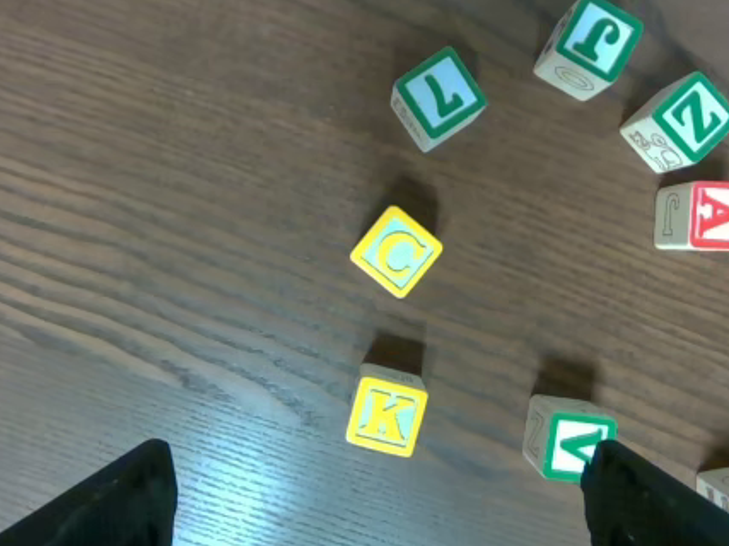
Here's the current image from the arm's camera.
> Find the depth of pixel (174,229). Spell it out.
Twenty-seven centimetres
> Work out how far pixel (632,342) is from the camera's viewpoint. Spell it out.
Twenty-seven centimetres
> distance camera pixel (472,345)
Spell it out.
Twenty-seven centimetres
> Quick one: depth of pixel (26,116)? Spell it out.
Twenty-seven centimetres
